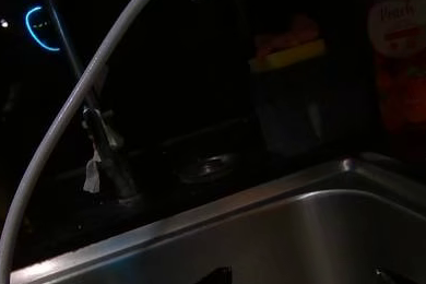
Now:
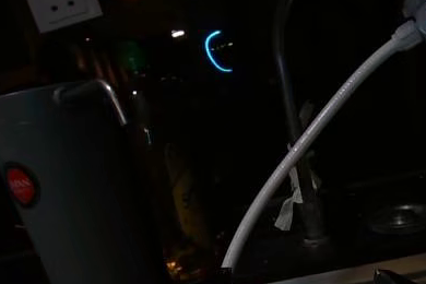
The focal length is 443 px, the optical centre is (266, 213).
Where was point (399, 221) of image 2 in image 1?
[207, 170]
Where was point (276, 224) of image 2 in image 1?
[85, 187]
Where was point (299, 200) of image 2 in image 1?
[99, 158]
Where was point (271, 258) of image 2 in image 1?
[86, 224]
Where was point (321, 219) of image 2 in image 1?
[128, 176]
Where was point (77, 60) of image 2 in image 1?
out of view
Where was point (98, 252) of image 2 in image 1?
out of view
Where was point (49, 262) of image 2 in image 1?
out of view
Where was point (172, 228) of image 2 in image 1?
out of view
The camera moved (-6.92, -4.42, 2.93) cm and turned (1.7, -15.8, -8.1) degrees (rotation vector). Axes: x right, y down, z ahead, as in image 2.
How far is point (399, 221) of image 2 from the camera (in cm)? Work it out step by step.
In image 1: (207, 170)
Lens distortion: small
With the camera's turn undone = (207, 170) rotated by (-1.7, 15.8, 8.1) degrees = (335, 184)
Disparity in x = 335 - 399 = -64 px
Pixels from centre = 335 - 266 = 69 px
Depth = (focal length · move right - pixels from centre · move ahead) / disparity = (443 · (-6.92) - 69 · 2.93) / (-64) = (-3065.56 - 202.17) / (-64) = -3267.73 / (-64) = 51.1 cm
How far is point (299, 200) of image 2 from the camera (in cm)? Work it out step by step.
In image 1: (99, 158)
Lens distortion: small
With the camera's turn undone = (99, 158) rotated by (-1.7, 15.8, 8.1) degrees = (236, 161)
Disparity in x = 236 - 299 = -63 px
Pixels from centre = 236 - 266 = -30 px
Depth = (focal length · move right - pixels from centre · move ahead) / disparity = (443 · (-6.92) - (-30) · 2.93) / (-63) = (-3065.56 - (-87.9)) / (-63) = -2977.66 / (-63) = 47.3 cm
